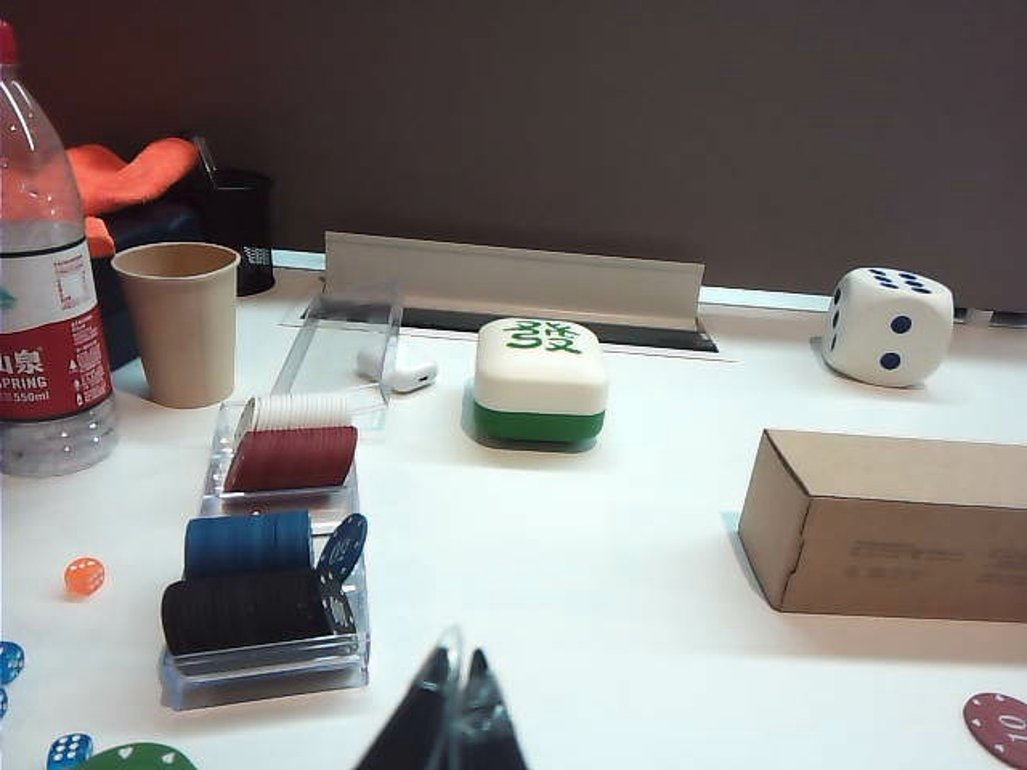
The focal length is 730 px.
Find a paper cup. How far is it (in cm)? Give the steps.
Position in the image: (178, 321)
Edge pixels: (175, 243), (175, 408)
Size in pixels = 408 - 243 = 165 px
Physical size: about 10.9 cm
Depth = focal length * physical size / size in pixels = 730 * 10.9 / 165 = 48.2 cm
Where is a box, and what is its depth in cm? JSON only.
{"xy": [899, 520], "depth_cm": 33.8}
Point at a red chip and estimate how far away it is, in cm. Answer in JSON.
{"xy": [1003, 727], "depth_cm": 30.3}
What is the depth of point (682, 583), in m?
0.370
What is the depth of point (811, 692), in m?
0.313
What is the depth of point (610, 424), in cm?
51.5
